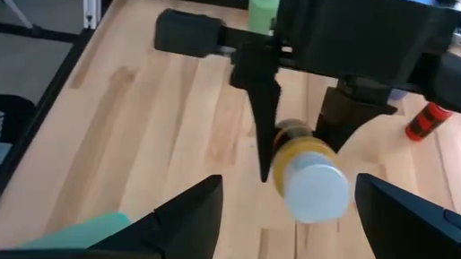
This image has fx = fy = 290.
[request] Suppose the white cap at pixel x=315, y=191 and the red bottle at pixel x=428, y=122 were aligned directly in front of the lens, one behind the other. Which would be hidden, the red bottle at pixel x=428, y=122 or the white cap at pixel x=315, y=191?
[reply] The red bottle.
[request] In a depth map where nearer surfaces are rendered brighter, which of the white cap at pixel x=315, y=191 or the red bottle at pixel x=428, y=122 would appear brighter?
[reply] The white cap.
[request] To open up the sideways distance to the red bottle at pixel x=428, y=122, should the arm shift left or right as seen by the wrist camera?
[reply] Left.
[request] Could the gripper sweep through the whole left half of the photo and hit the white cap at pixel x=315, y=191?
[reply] No.
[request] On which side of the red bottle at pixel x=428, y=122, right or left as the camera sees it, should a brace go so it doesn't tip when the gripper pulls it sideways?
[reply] Left.
